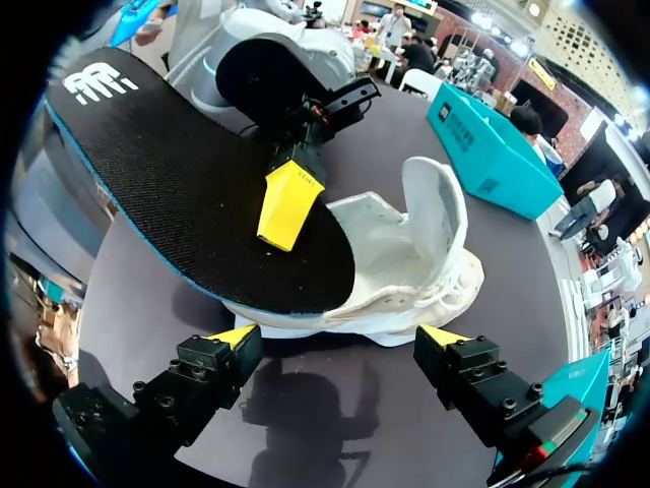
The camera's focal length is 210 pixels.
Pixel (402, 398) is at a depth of 18.3 cm.
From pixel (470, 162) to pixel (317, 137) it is 39.1 cm.
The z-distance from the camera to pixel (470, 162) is 36.0 cm.
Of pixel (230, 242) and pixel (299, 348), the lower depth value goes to pixel (230, 242).
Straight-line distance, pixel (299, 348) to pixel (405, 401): 13.0 cm.
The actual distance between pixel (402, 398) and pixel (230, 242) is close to 22.3 cm.
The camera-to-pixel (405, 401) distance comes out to 18.1 cm.
